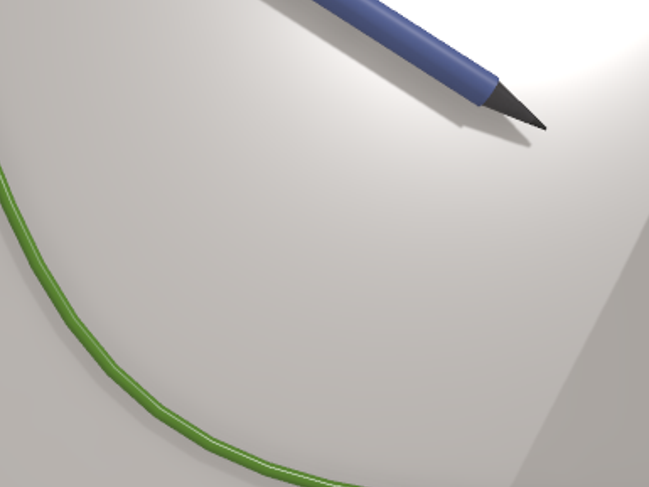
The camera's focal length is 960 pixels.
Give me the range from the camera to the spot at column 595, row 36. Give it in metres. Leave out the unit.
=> 0.290
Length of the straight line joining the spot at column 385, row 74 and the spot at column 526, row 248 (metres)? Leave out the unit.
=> 0.063
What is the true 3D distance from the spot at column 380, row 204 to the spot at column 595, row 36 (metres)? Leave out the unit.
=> 0.083
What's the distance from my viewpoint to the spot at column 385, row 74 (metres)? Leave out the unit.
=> 0.274
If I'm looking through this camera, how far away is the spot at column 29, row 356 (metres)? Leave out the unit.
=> 0.242
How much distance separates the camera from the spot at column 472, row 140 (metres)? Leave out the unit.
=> 0.278
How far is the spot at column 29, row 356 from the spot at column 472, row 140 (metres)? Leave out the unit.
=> 0.136
